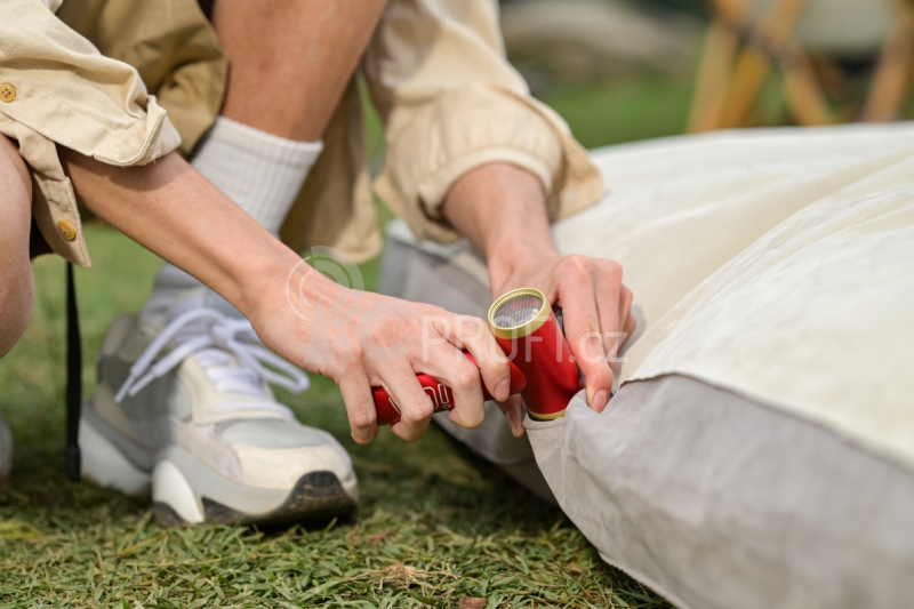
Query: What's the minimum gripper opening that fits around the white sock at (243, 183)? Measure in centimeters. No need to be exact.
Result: 9 cm
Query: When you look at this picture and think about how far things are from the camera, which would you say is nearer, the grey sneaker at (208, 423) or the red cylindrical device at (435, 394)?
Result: the red cylindrical device
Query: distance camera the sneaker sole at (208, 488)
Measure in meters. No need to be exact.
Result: 0.96 m
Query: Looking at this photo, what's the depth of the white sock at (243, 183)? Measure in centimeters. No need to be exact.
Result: 104 cm
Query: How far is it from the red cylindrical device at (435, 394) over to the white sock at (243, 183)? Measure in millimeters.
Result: 321 mm
